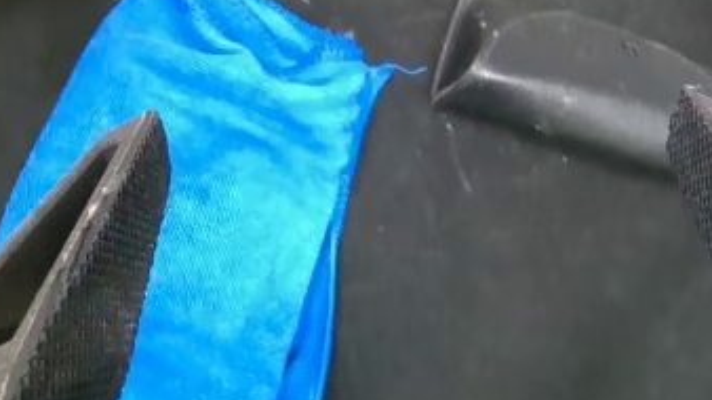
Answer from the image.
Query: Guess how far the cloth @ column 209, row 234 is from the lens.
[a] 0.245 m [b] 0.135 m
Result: [a] 0.245 m
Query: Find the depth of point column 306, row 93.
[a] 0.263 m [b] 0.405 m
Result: [a] 0.263 m
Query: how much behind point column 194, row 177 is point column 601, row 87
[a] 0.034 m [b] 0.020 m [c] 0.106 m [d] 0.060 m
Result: [d] 0.060 m
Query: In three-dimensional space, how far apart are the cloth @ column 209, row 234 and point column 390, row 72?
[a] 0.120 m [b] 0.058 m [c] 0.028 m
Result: [a] 0.120 m
